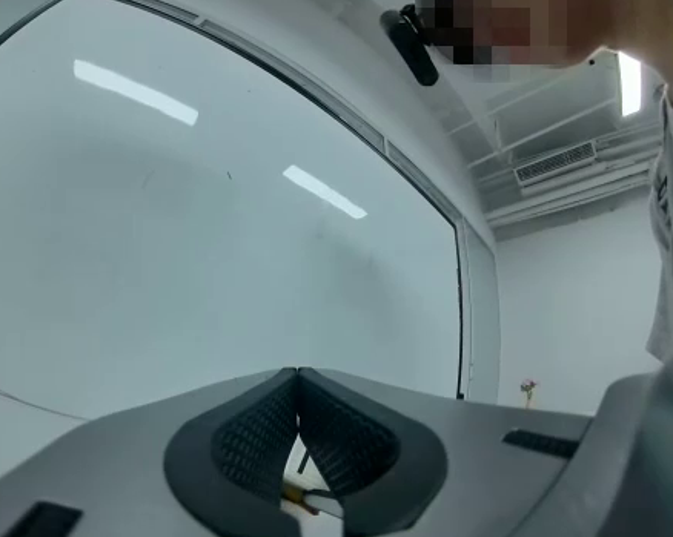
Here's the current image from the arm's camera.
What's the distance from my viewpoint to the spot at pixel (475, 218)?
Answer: 2177 mm.
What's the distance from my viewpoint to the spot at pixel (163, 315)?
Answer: 183 mm.
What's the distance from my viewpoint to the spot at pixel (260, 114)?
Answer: 299 mm.
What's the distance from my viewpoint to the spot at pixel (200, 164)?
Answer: 227 mm.
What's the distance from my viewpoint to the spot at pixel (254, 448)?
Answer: 70 mm.
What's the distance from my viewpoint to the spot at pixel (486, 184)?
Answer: 2680 mm.
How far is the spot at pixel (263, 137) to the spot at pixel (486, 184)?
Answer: Roughly 3246 mm in a straight line.
